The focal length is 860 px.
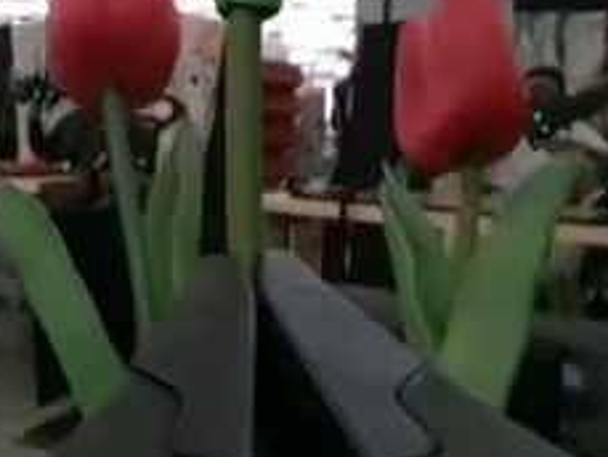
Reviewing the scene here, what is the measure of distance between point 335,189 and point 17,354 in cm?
155.6

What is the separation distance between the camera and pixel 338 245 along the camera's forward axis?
3.070 metres

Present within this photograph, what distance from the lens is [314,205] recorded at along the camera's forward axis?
2904 mm

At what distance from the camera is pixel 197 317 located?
85 mm

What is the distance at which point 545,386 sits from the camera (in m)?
2.579

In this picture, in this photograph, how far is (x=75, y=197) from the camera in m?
3.373

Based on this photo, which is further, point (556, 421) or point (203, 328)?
point (556, 421)

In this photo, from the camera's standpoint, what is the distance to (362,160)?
345.0 cm

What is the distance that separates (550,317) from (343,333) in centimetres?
267.3

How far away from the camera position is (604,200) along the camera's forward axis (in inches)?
119.88

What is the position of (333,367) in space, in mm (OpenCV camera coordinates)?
(2, 12, 77)

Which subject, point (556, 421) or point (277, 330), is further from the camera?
point (556, 421)

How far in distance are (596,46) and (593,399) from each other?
1381mm

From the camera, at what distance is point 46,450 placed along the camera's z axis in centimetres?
273.9

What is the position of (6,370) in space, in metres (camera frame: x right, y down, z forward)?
(-1.215, 0.586, 3.430)

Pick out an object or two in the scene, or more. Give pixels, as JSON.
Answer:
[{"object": "red tulip", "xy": [237, 189]}]
